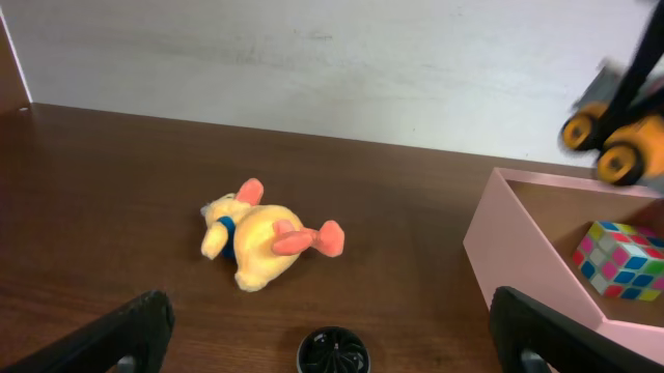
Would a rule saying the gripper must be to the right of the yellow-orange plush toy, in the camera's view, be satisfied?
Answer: yes
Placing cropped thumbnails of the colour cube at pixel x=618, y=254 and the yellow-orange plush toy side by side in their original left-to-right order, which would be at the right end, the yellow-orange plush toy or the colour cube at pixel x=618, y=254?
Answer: the colour cube
